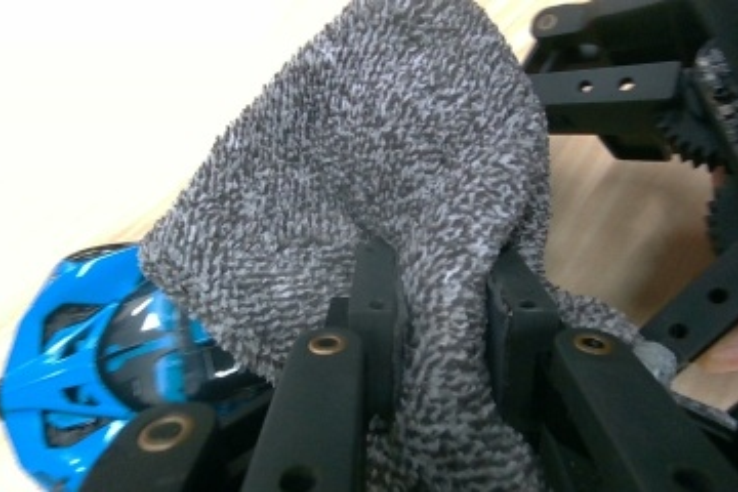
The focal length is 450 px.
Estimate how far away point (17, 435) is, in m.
0.12
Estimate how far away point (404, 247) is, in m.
0.09
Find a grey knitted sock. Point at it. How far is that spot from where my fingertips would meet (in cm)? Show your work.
Where the fingertips would meet: at (427, 275), depth: about 11.4 cm
Grey knitted sock: at (386, 185), depth: about 9.4 cm
Ahead = object depth - fingertip depth = 9.4 - 11.4 = -2.0 cm
Right of the fingertips: about -1.0 cm
Down from the fingertips: about -2.0 cm
Distance = sqrt(ahead^2 + right^2 + down^2) = sqrt((-2.0)^2 + (-1.0)^2 + (-2.0)^2) = 3.0 cm
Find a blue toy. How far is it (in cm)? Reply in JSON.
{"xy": [87, 359], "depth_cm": 12.0}
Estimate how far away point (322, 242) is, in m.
0.10
